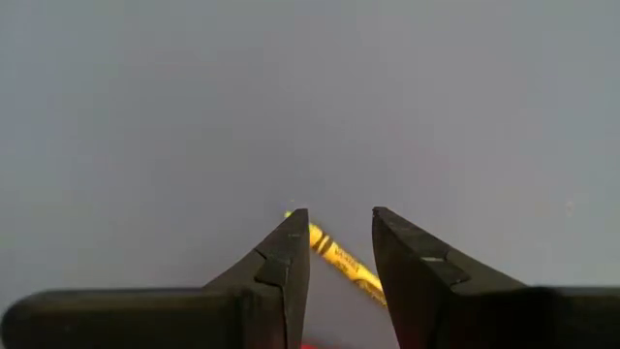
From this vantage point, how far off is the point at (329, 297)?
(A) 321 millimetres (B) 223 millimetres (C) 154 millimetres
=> C
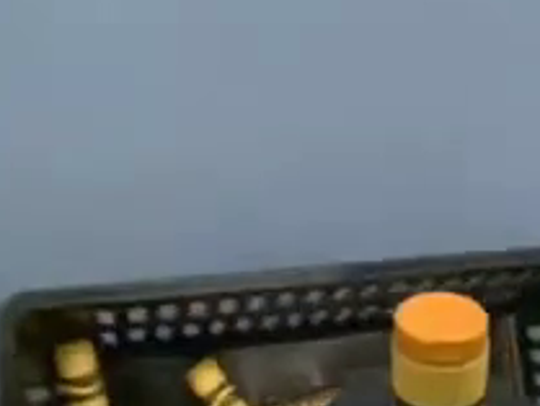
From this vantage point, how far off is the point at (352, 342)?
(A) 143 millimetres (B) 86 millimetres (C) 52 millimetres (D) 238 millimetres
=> D
